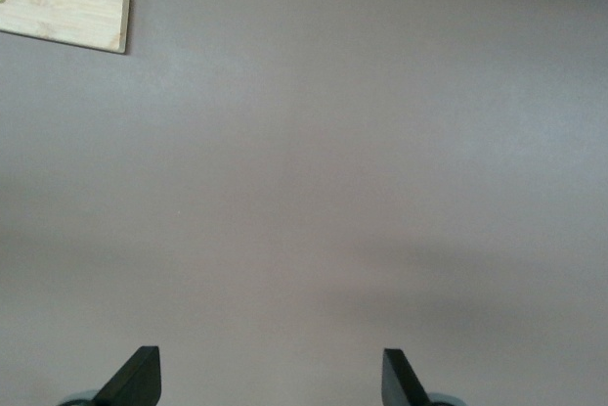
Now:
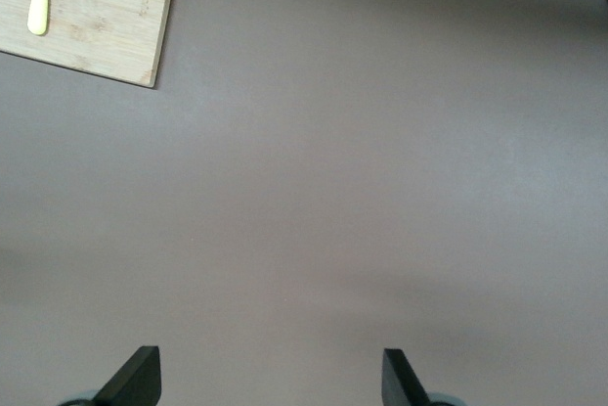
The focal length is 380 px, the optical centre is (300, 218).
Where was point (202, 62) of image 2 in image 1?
[174, 21]
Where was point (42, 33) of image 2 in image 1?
[0, 0]
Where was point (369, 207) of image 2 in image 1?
[361, 168]
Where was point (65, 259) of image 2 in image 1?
[53, 239]
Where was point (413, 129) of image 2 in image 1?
[406, 80]
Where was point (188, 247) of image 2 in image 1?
[175, 220]
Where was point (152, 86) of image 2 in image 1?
[122, 51]
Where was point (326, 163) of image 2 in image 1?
[313, 124]
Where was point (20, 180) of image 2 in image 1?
out of view
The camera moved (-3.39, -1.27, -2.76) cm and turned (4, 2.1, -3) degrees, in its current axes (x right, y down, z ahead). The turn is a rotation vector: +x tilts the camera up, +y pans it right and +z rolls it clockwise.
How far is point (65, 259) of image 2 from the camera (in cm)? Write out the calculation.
Same point in image 1: (53, 239)
Lens distortion: small
With the camera's turn undone = (53, 239) rotated by (-4, -2.1, 3) degrees = (30, 253)
Disparity in x = 30 - 65 = -35 px
Pixels from centre = 30 - 300 = -270 px
Depth = (focal length * move right - pixels from centre * move ahead) / disparity = (380 * (-3.39) - (-270) * (-2.76)) / (-35) = (-1288.2 - 745.2) / (-35) = -2033.4 / (-35) = 58.1 cm
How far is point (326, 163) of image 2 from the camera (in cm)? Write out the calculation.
Same point in image 1: (313, 124)
Lens distortion: small
With the camera's turn undone = (313, 124) rotated by (-4, -2.1, 3) degrees = (303, 152)
Disparity in x = 303 - 326 = -23 px
Pixels from centre = 303 - 300 = 3 px
Depth = (focal length * move right - pixels from centre * move ahead) / disparity = (380 * (-3.39) - 3 * (-2.76)) / (-23) = (-1288.2 - (-8.28)) / (-23) = -1279.92 / (-23) = 55.6 cm
